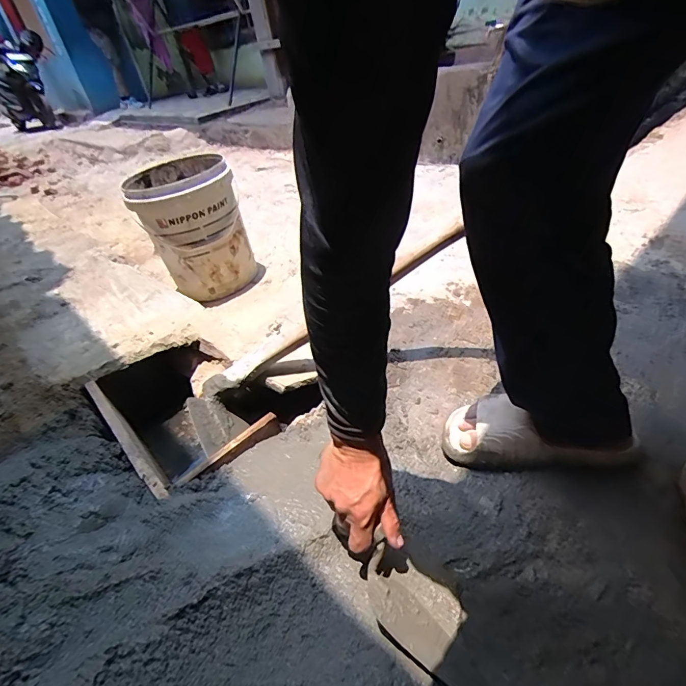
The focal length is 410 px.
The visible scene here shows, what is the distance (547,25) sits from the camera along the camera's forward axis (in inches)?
15.04

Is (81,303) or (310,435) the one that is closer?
(310,435)

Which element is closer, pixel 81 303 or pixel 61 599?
pixel 61 599

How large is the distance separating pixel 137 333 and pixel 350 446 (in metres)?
0.73

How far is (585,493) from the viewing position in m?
0.60

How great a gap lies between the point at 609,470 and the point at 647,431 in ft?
0.43

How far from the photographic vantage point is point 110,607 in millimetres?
473

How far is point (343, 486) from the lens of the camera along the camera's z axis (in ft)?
1.57

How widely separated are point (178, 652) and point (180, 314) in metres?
0.77

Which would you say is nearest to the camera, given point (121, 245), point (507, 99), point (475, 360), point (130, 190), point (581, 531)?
point (507, 99)

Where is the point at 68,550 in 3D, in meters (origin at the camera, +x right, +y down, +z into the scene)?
(-0.361, 0.273, 0.532)

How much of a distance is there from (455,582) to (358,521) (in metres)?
0.17

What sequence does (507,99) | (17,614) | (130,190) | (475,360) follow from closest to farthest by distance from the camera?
(507,99)
(17,614)
(475,360)
(130,190)

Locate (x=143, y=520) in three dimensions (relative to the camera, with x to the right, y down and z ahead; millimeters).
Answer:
(-287, 256, 585)

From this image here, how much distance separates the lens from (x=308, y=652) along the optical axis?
0.46 meters

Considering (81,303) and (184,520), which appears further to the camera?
(81,303)

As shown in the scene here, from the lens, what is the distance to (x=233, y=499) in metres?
0.61

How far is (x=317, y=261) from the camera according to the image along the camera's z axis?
339 millimetres

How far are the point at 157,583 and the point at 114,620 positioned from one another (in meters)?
0.05

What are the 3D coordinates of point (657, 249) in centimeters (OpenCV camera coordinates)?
(83.4, -24.8, 107.6)

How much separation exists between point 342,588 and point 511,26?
66.9cm

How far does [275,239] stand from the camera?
163.0 centimetres

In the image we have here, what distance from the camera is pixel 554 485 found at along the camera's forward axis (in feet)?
2.02
